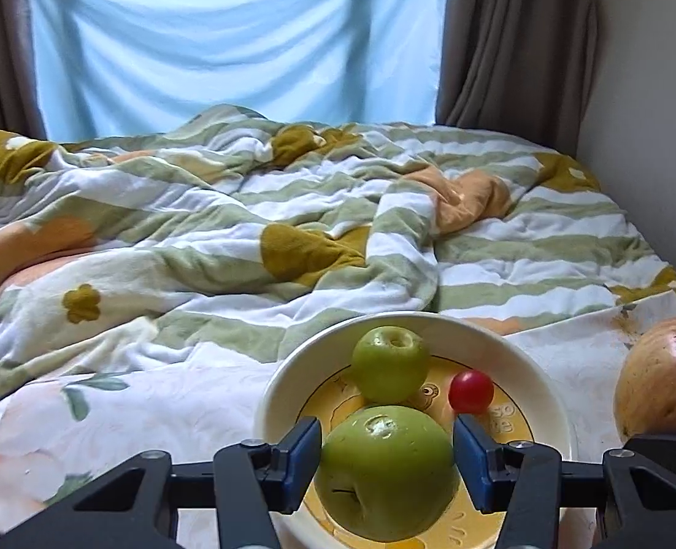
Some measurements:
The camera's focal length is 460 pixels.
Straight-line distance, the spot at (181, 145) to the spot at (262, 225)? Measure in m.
~0.494m

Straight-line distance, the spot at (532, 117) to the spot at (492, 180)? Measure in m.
~0.586m

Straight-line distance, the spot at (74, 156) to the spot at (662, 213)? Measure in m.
~1.326m

